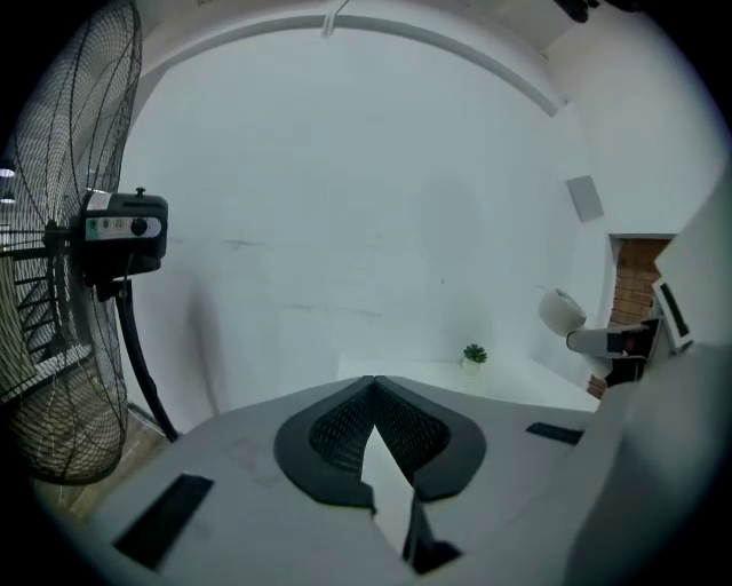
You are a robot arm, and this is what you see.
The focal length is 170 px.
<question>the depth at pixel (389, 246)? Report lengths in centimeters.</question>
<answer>~43.1 cm.</answer>
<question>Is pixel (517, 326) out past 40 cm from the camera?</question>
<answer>Yep.</answer>
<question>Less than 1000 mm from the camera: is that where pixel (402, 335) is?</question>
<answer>Yep.</answer>
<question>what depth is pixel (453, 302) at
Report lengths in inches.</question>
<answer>~18.7 in.</answer>
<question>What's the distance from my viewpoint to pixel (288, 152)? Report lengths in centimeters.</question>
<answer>~36.1 cm.</answer>
